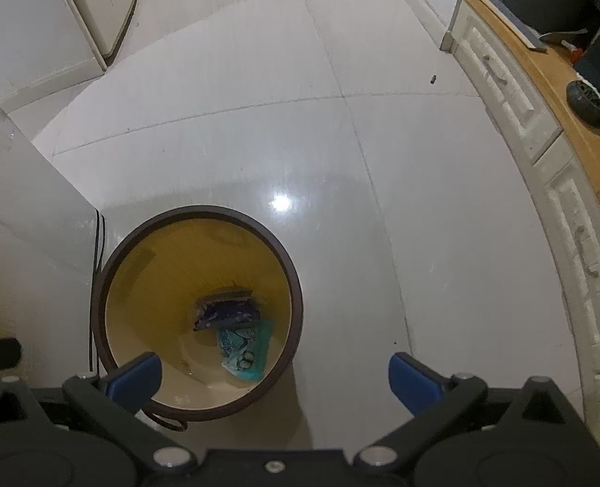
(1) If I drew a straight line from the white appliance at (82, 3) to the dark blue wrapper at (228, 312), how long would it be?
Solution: 95.3 centimetres.
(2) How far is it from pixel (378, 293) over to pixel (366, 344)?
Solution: 9.8 centimetres.
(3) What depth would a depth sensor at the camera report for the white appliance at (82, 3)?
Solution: 68.1 centimetres.
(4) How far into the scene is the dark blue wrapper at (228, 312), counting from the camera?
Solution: 57.3 centimetres.
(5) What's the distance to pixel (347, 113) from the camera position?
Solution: 80.1 centimetres.
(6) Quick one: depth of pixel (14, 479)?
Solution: 3.3 centimetres.
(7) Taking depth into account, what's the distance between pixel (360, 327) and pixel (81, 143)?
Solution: 82.7 centimetres.
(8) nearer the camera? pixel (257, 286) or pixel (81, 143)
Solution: Pixel (257, 286).
